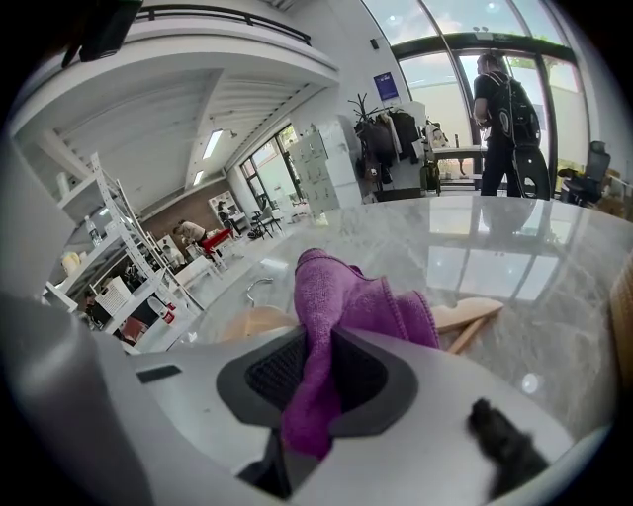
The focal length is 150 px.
If I'm looking through this camera, how far away is the surface at [244, 208]? Measure in metres. Its depth is about 5.29 metres.
Taking the purple cloth @ [341, 297] as the reference, how far behind it is the surface at [306, 173] in depth? Measure in metres. My estimate is 2.91 metres.
please estimate depth for the surface at [406, 187]
Measure in metres. Its depth is about 2.38 metres.
